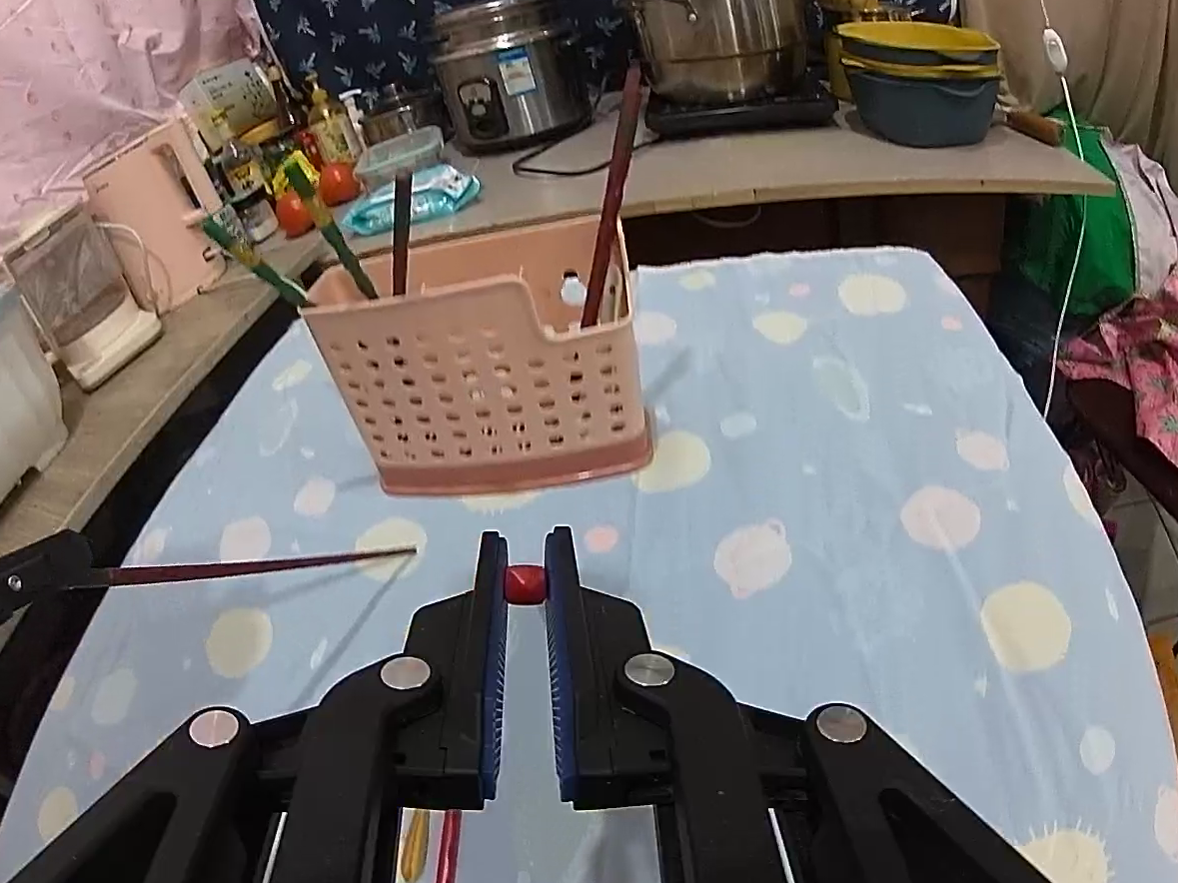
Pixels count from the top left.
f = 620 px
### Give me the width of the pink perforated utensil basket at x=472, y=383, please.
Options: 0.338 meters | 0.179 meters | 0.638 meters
0.179 meters

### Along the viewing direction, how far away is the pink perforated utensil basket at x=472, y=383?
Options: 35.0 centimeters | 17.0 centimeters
35.0 centimeters

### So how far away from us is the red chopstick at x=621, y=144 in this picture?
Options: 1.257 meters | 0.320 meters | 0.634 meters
0.320 meters

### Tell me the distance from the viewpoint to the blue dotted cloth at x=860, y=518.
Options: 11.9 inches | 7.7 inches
11.9 inches

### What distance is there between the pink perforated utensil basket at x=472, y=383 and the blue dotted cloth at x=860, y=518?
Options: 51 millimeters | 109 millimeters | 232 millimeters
232 millimeters

